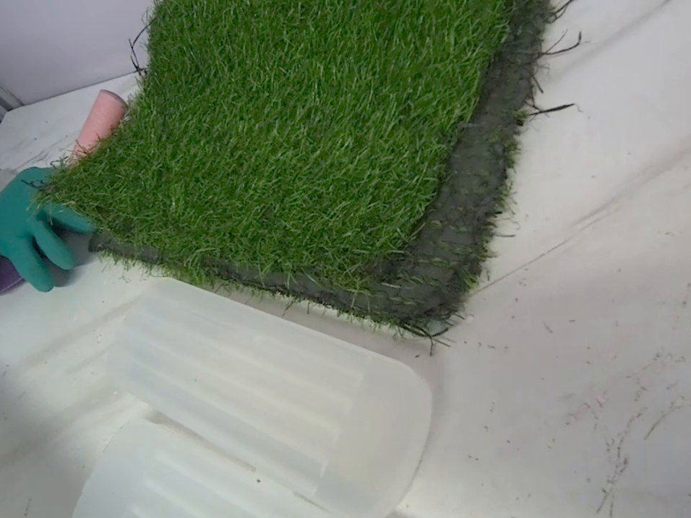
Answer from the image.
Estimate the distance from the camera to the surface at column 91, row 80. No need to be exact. 24 in
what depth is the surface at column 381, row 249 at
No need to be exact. 11 in
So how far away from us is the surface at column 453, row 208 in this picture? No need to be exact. 11 in
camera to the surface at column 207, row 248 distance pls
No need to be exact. 13 in
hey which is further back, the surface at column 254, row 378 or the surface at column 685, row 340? the surface at column 254, row 378
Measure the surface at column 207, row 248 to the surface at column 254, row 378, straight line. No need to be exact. 4 in
